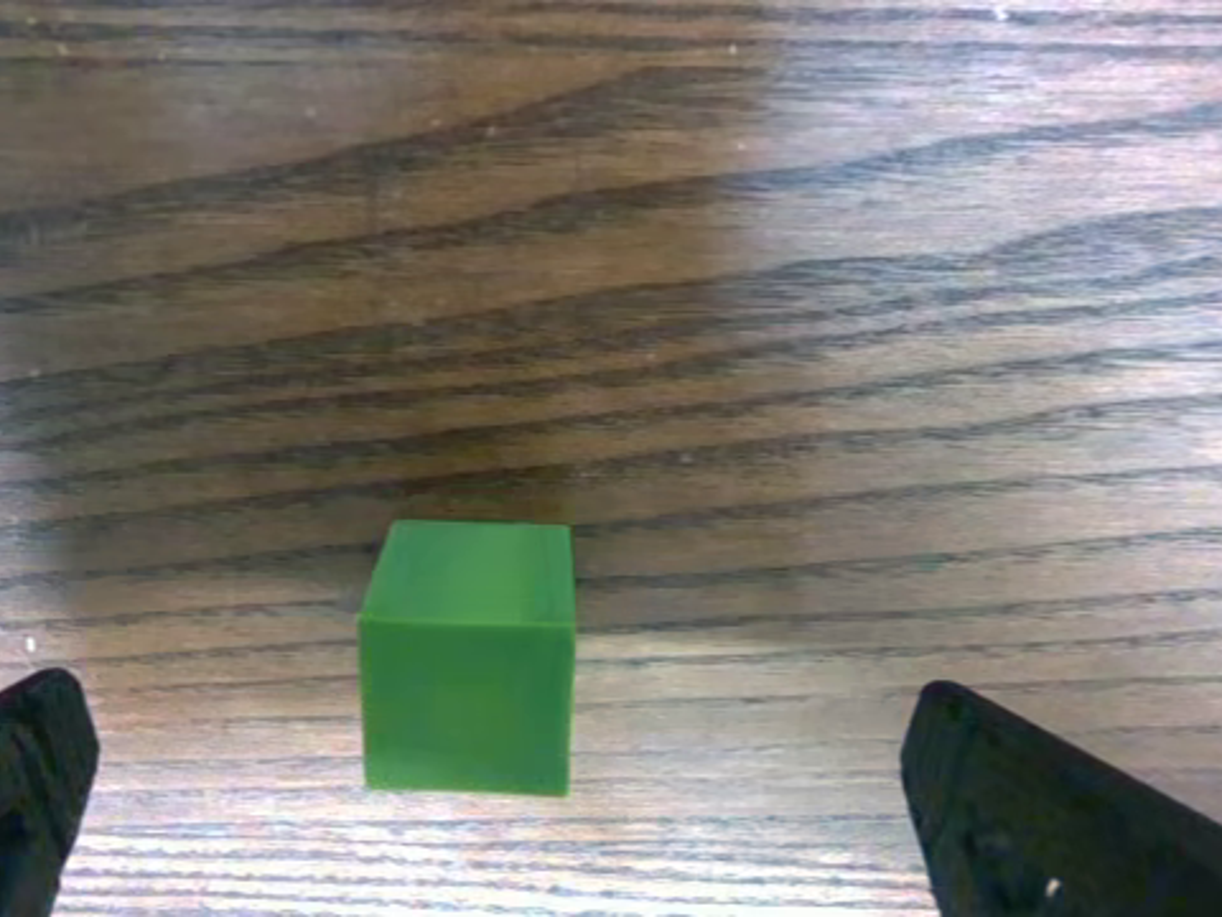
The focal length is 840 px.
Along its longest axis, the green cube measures 1.4in.
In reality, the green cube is 1.0in wide.
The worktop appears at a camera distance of 4.2in.
